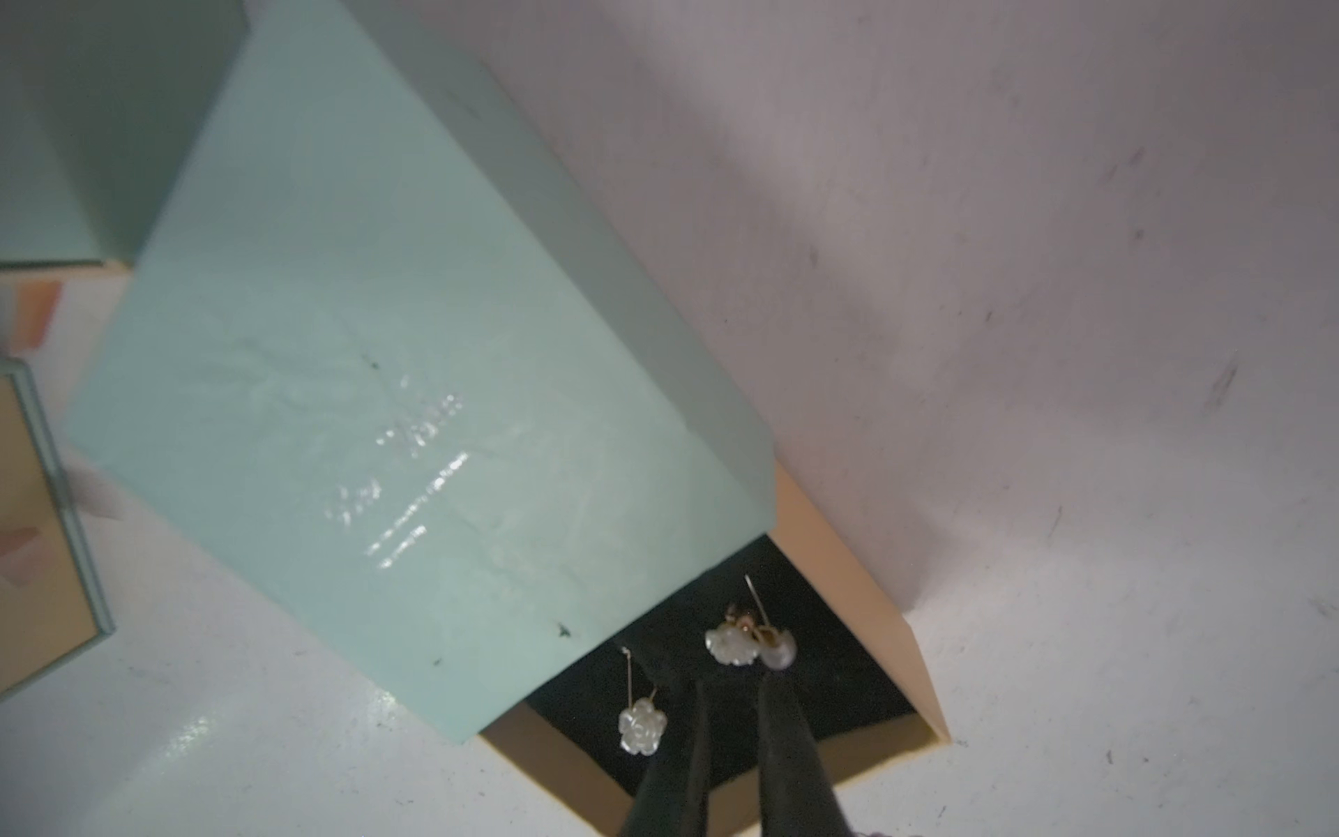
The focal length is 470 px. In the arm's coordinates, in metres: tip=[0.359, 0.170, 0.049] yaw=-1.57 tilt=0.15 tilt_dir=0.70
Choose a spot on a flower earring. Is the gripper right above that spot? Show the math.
Flower earring: at (644, 722)
Where the gripper would land: (712, 633)
Offset right in the image: about -0.017 m
Offset up in the image: about -0.025 m
Image right, in the arm's axes = (cos(yaw), sin(yaw)) = (cos(-1.57), sin(-1.57)) = (0.001, -1.000)
Image up, in the arm's axes = (-sin(yaw), cos(yaw)) = (1.000, 0.001)
Move = offset right * image right + offset up * image up = -0.017 * (0.001, -1.000) + (-0.025) * (1.000, 0.001) = (-0.025, 0.017) m
Target = tip + move = (0.359, 0.170) + (-0.025, 0.017) = (0.334, 0.187) m
Distance to move = sqrt((-0.025)^2 + 0.017^2) = 0.030 m
Lined up (within 0.02 m)? 0.030 >= 0.02, so no
